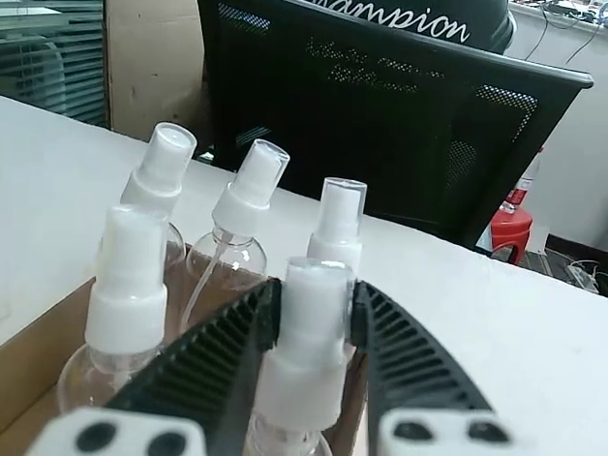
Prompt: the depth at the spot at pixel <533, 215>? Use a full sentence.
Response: From the viewpoint of this photo, the spot at pixel <533, 215> is 199.4 cm away.

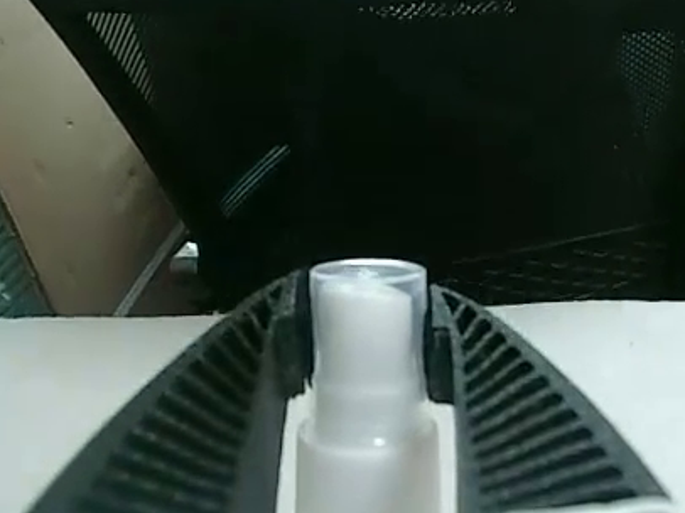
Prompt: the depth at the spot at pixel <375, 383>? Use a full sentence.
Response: From the viewpoint of this photo, the spot at pixel <375, 383> is 13.3 cm away.

